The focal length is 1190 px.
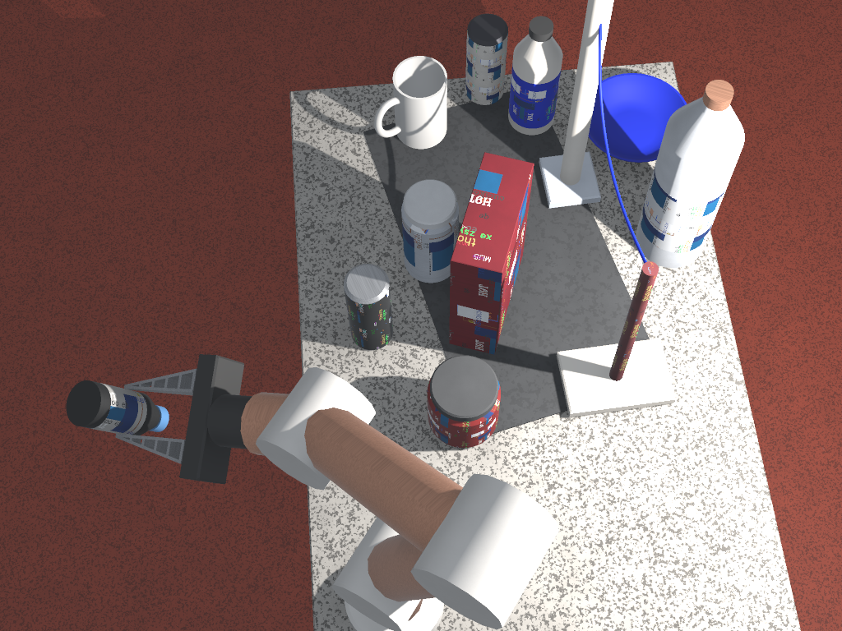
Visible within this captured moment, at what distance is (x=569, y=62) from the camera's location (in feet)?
8.338

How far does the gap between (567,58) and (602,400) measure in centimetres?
129.3

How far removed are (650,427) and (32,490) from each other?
120.8cm

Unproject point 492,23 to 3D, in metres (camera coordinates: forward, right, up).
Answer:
(1.541, 0.092, 0.377)

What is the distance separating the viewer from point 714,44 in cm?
255.6

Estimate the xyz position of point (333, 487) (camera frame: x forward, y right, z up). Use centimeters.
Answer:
(140.6, -10.3, -20.3)

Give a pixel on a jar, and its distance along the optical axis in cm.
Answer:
[429, 229], 140.4 cm

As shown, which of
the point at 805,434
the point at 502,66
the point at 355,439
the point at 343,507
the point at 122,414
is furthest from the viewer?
the point at 805,434

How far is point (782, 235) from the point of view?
2343mm

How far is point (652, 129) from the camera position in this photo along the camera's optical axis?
5.323 ft

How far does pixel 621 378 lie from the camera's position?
1440mm

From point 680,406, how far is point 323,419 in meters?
0.507

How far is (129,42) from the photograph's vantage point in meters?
2.583

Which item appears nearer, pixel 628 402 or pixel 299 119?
pixel 628 402

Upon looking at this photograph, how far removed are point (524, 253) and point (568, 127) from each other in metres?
0.174

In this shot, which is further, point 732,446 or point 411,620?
point 732,446

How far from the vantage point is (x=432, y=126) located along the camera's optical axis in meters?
1.577

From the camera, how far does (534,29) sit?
1468 mm
